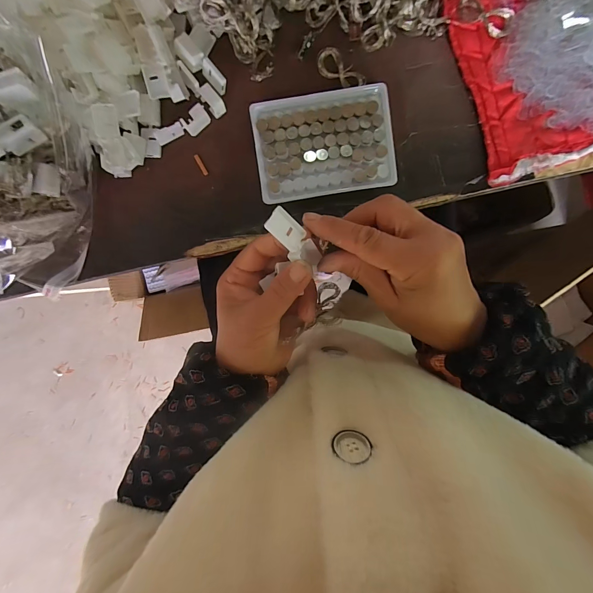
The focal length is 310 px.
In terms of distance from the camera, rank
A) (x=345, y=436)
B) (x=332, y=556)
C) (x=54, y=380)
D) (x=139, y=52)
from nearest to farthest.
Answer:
(x=332, y=556), (x=345, y=436), (x=139, y=52), (x=54, y=380)

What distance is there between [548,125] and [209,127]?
32.8cm

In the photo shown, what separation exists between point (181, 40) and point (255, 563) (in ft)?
1.313

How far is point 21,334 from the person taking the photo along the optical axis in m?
1.031

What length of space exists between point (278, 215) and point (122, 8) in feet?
0.827

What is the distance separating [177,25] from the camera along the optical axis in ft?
0.968

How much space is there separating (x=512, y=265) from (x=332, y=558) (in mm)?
757

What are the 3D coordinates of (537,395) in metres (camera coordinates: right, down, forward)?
(0.173, 0.071, 0.221)

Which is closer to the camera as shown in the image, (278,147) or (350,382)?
(350,382)

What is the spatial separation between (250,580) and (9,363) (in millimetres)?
1307

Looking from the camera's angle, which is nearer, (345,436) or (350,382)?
(345,436)

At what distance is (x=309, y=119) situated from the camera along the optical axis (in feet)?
0.947

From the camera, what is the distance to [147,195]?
0.312 metres

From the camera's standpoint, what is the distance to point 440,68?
0.975 feet

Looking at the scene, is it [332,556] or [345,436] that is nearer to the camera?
[332,556]

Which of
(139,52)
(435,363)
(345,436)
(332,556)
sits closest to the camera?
(332,556)

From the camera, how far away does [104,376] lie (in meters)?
1.097

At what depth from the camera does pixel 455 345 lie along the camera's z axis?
22.1cm

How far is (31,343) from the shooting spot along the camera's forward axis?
1.034 meters

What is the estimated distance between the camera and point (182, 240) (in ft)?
1.031

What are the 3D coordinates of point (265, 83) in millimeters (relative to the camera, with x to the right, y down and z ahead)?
(-30, -208, 301)

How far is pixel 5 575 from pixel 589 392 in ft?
6.256

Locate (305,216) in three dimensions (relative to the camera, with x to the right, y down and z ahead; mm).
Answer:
(6, -56, 217)
